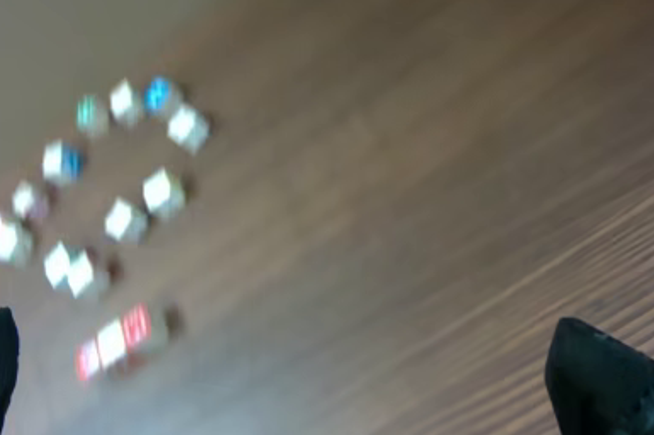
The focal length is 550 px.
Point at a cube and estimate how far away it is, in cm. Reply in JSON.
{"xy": [163, 192], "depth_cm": 58.4}
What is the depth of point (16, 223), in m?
0.705
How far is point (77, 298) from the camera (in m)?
0.612
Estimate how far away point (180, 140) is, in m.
0.620
